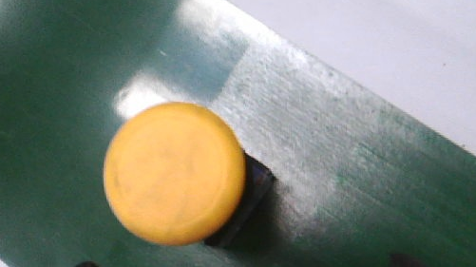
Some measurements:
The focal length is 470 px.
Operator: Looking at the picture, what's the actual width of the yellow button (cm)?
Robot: 3.8 cm.
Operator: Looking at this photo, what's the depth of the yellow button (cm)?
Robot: 12.1 cm.
